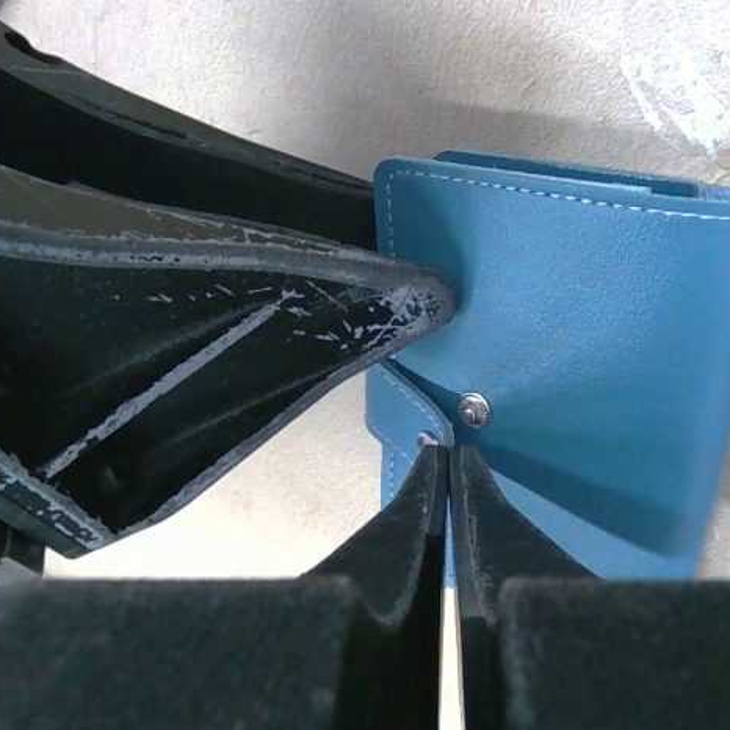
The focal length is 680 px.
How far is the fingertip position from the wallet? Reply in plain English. Distance from the fingertips to the wallet: 0.054 m.
